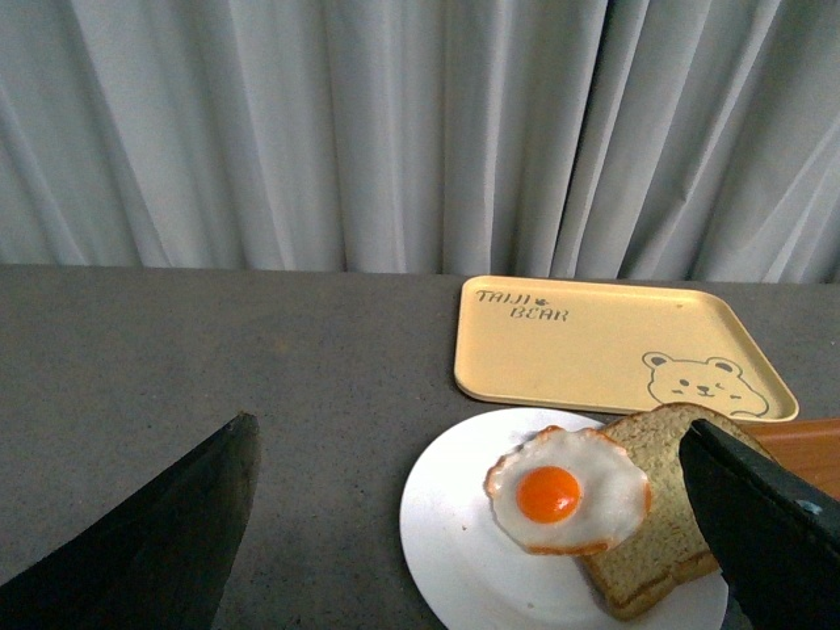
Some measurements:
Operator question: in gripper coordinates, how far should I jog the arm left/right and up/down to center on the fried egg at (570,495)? Aligning the claw with the fried egg at (570,495) in gripper coordinates takes 92 millimetres to the right and 206 millimetres down.
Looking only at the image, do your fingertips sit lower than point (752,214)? Yes.
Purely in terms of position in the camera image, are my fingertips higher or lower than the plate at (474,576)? The fingertips are higher in the camera image.
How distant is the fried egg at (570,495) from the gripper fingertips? From the fingertips, the distance to the fried egg at (570,495) comes to 281 millimetres.
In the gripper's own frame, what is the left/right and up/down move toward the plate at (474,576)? The alignment correction needed for the plate at (474,576) in the gripper's own frame is 26 millimetres to the right and 235 millimetres down.
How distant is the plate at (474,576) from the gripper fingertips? From the fingertips, the distance to the plate at (474,576) comes to 269 millimetres.
